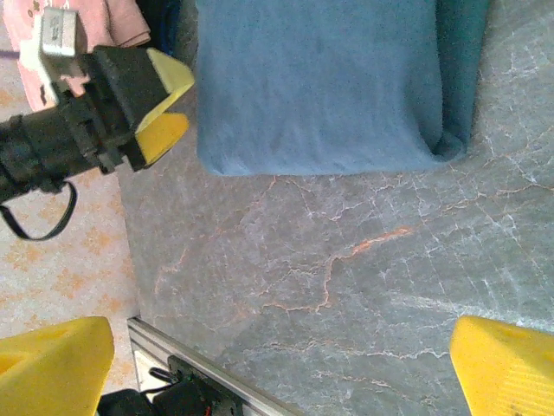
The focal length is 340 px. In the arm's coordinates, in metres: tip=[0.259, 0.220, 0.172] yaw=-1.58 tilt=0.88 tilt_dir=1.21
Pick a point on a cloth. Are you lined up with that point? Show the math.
Cloth: pixel (314, 87)
Where the gripper would land, going straight down: (482, 232)
Offset right in the picture ≈ -0.105 m
Offset up in the picture ≈ 0.089 m
Picture right, in the arm's axes = (cos(yaw), sin(yaw)) = (cos(-1.58), sin(-1.58)) = (-0.009, -1.000)
Picture up, in the arm's axes = (-sin(yaw), cos(yaw)) = (1.000, -0.009)
Move = offset right × picture right + offset up × picture up = -0.105 × (-0.009, -1.000) + 0.089 × (1.000, -0.009) = (0.090, 0.104) m
Goal = tip + move = (0.259, 0.220) + (0.090, 0.104) = (0.349, 0.324) m
Length of the move = √(0.090² + 0.104²) = 0.138 m
Lined up (within 0.02 m)? 0.138 ≥ 0.02, so no
